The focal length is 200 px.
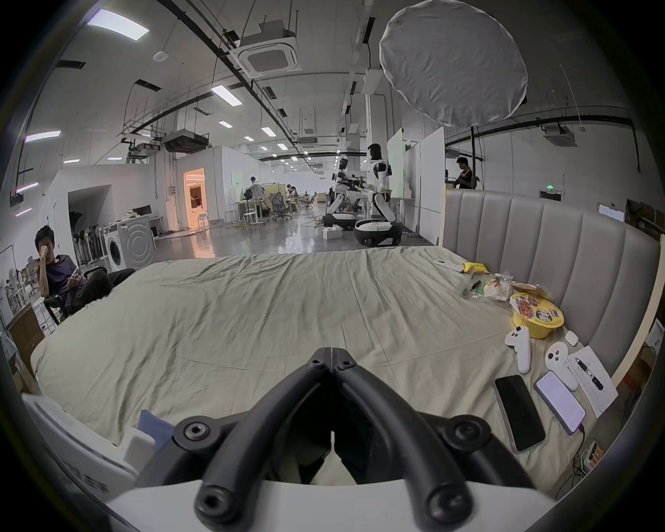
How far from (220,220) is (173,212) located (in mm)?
1952

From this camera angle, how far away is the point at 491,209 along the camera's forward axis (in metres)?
0.618

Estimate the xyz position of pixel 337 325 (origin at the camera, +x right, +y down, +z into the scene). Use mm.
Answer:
(11, 142, 455)

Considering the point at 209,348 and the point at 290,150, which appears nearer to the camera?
the point at 209,348

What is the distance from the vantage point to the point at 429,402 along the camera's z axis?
245 mm

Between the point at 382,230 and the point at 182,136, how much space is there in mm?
6591

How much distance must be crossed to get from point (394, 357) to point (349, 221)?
145.81 inches

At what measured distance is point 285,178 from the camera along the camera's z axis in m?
6.474

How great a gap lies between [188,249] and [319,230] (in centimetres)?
295.5

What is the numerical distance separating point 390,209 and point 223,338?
9.255ft

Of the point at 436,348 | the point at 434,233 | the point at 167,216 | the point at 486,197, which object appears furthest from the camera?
the point at 167,216

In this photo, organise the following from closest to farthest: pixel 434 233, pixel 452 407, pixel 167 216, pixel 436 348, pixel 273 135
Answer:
pixel 452 407, pixel 436 348, pixel 434 233, pixel 167 216, pixel 273 135

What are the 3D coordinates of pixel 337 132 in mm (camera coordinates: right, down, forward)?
(161, -5071, 6317)

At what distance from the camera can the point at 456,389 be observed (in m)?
0.256

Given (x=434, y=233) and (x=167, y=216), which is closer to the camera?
(x=434, y=233)

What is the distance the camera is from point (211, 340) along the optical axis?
38.5cm

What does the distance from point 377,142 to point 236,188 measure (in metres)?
5.023

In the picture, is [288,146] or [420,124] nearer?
[420,124]

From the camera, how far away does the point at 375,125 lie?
4.749 metres

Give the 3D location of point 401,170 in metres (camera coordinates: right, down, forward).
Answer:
(1.307, -1.817, 3.317)

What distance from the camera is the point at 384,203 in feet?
9.006

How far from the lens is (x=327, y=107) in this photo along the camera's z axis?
5.651 metres

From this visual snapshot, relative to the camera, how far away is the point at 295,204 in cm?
650.2
